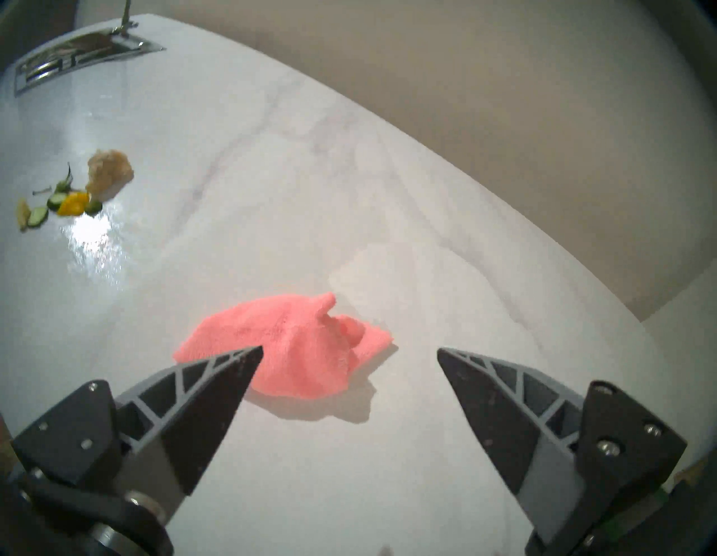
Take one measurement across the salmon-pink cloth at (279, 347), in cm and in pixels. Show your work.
Physical size ~ 19.1 cm
Opposite edges: (174, 353), (391, 342)
Apparent size = sqrt((391 - 174)**2 + (353 - 342)**2) = 217 px
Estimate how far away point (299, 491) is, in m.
0.18
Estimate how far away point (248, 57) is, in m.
0.69
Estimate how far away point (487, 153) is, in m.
0.75
